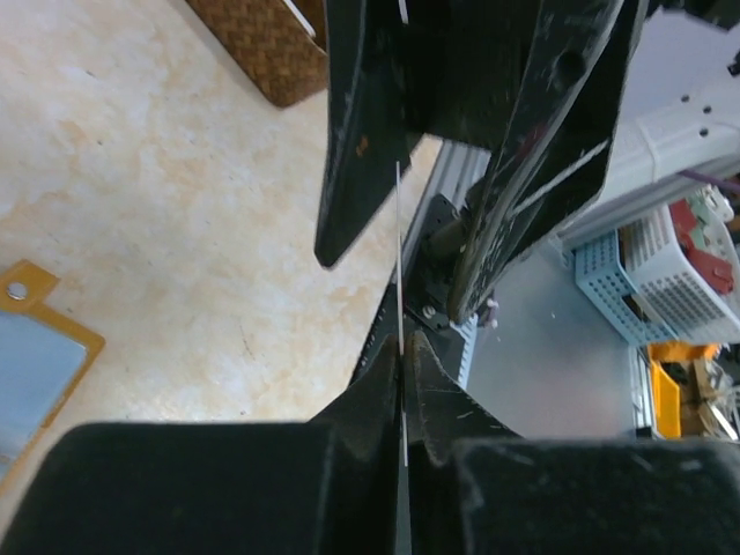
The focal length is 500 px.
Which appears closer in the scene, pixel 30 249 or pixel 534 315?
pixel 30 249

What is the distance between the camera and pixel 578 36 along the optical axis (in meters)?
0.12

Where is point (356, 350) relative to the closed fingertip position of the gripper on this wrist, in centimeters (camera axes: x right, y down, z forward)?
(-2.2, 4.7, 30.5)

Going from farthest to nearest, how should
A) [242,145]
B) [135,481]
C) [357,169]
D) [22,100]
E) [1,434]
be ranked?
[242,145] → [22,100] → [1,434] → [357,169] → [135,481]

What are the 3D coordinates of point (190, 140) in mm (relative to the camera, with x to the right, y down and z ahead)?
(-147, -113, 422)

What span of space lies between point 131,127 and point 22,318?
17.1 centimetres

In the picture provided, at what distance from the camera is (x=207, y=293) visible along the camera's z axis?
37.9 centimetres

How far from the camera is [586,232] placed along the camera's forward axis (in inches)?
32.99

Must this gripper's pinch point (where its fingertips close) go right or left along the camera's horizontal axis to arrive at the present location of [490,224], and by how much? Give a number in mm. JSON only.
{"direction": "right", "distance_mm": 25}

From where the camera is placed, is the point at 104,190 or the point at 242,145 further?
the point at 242,145

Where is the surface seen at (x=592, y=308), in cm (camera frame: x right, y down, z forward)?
(38.9, 5.4, 84.6)

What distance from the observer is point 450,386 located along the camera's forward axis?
0.330 ft

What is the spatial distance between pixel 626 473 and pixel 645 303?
2.880 feet

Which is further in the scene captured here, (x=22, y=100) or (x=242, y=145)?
(x=242, y=145)

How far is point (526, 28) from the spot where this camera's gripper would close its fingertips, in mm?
106

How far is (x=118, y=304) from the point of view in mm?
333

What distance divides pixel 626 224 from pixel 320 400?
631 mm

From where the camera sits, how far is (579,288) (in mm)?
839

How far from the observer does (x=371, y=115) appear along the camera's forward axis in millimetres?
174

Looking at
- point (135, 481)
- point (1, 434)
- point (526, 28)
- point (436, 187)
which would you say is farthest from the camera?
point (436, 187)

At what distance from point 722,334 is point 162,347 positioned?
830 millimetres

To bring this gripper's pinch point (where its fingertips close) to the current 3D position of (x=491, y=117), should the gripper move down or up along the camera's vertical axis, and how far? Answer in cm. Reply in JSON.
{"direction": "up", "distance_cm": 8.1}

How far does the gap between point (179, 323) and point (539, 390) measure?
460 mm

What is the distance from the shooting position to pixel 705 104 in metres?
0.40

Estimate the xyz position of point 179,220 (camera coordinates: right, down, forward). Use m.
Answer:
(-0.142, -0.043, 0.386)

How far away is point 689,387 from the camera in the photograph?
1.12m

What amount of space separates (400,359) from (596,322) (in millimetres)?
811
